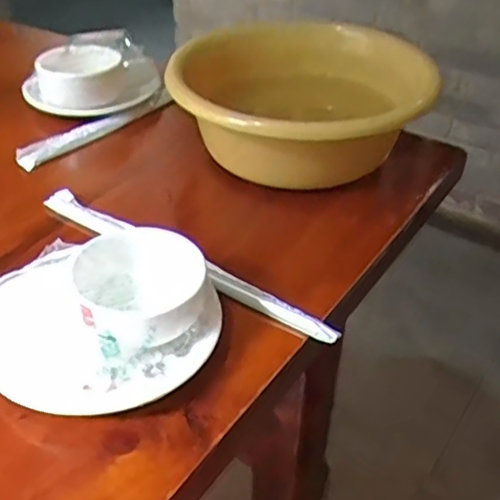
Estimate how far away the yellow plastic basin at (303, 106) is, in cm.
61.2
